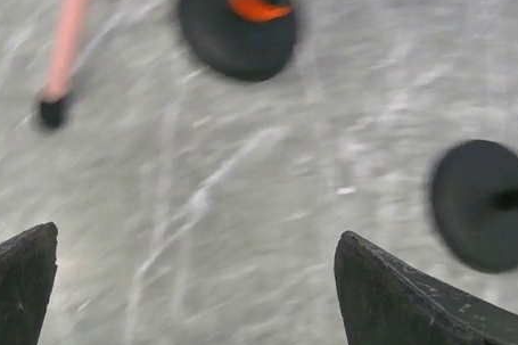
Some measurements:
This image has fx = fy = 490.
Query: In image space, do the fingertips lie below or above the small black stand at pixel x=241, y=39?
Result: below
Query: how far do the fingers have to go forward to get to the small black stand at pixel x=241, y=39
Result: approximately 244 millimetres
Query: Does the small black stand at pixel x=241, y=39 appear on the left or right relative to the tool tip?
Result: right
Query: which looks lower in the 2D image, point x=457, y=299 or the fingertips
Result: point x=457, y=299
